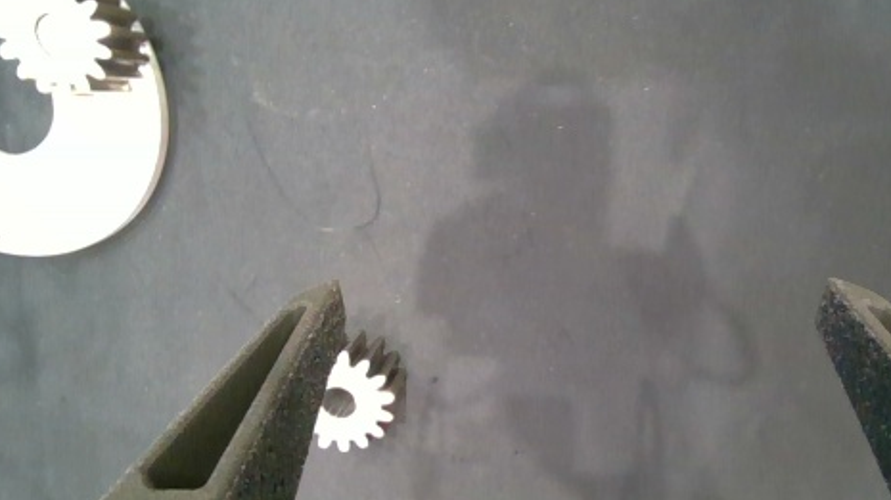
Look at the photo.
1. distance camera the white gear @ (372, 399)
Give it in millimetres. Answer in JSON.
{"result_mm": 280}
